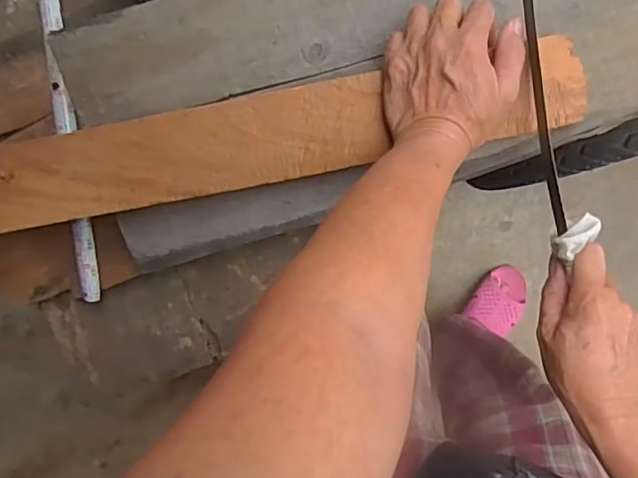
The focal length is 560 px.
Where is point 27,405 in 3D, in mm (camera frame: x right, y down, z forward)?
(-734, 421, 1547)

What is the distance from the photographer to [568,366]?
0.382 metres

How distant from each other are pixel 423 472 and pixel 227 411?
24.9 centimetres

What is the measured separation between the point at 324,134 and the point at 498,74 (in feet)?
0.468

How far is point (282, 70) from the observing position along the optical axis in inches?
18.35

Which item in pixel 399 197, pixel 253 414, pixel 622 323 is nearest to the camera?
pixel 253 414

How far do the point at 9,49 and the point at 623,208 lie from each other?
103.0cm

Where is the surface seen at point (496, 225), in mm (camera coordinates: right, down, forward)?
(367, -28, 1116)

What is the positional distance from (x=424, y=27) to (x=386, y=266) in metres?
0.235

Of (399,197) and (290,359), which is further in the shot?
(399,197)

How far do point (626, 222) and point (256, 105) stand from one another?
2.958 ft

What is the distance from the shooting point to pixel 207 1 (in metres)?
0.463

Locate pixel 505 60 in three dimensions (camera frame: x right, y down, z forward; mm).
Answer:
(134, -129, 382)

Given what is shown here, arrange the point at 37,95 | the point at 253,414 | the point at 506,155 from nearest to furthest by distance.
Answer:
the point at 253,414 < the point at 506,155 < the point at 37,95

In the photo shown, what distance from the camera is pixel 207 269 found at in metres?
0.546

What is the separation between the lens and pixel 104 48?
491 mm

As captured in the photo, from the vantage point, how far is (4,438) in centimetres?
153.4

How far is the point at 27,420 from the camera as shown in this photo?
154.9 centimetres

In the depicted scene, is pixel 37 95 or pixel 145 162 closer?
pixel 145 162

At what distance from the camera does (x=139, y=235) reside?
0.513 meters

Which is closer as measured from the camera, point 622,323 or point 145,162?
point 622,323

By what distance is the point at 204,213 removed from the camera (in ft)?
1.614

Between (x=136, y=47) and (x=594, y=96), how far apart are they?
38.4cm
